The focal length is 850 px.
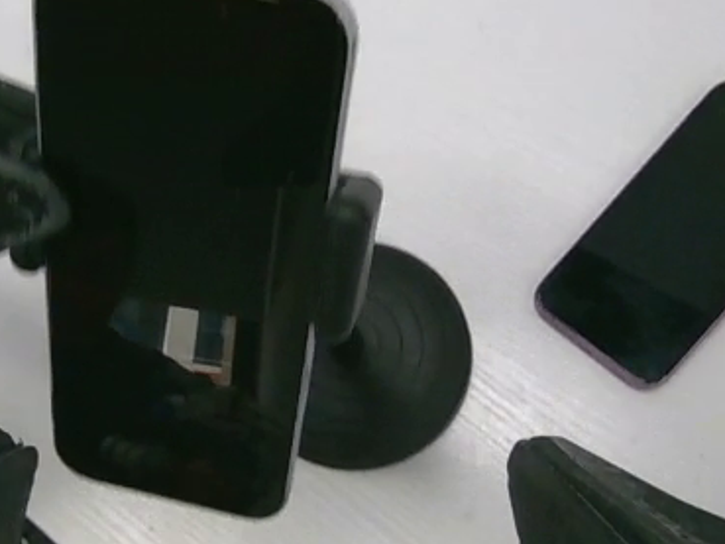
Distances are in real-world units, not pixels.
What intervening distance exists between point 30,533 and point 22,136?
285 mm

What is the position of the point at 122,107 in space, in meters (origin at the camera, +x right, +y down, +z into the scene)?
(-0.051, -0.034, 0.177)

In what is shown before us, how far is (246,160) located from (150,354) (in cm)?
5.7

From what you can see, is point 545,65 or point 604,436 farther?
point 545,65

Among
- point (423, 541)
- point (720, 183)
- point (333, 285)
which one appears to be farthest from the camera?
point (720, 183)

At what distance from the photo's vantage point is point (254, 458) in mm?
209

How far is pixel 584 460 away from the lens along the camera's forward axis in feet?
0.406

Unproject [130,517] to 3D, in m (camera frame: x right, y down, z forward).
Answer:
(-0.116, 0.123, 0.408)

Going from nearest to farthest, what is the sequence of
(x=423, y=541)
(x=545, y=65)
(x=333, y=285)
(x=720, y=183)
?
1. (x=333, y=285)
2. (x=423, y=541)
3. (x=720, y=183)
4. (x=545, y=65)

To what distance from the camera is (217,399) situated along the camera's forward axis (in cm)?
20.5

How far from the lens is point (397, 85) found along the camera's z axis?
0.462 m

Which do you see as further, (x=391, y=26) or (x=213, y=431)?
(x=391, y=26)

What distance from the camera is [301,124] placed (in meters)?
0.173

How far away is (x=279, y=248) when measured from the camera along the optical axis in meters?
0.187

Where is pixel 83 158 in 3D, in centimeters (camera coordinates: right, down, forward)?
(-6.1, -2.5, 18.3)

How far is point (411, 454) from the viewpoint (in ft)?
1.268

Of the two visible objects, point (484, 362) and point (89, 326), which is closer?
point (89, 326)

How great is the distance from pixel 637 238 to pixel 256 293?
26.5 centimetres

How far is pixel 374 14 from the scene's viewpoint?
478 mm

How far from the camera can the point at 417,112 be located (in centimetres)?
45.5

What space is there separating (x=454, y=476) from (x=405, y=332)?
0.071m

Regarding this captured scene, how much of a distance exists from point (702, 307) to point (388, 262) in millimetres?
144

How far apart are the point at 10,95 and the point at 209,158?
0.062m
